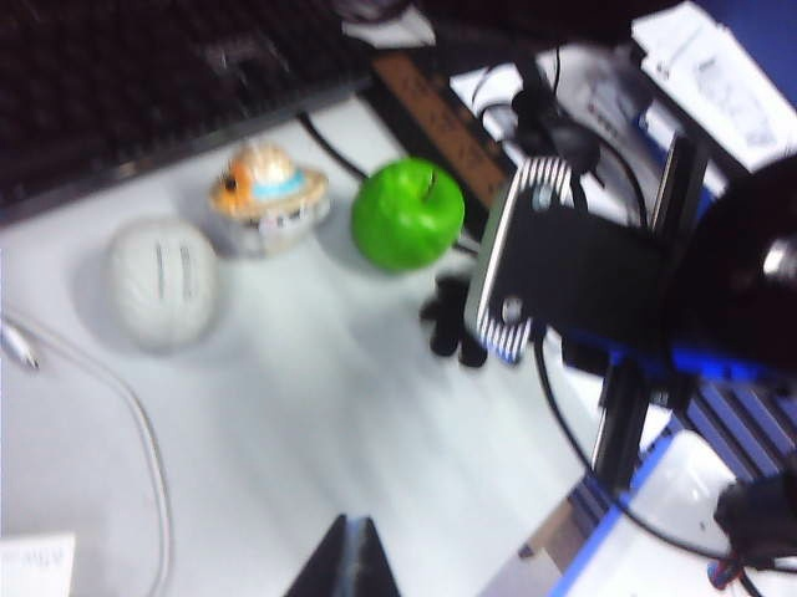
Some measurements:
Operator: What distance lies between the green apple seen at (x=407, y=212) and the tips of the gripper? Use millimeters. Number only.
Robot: 298
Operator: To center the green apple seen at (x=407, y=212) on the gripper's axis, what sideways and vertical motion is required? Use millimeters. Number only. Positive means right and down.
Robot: (6, 51)
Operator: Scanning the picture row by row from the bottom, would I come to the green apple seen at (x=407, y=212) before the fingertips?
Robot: no
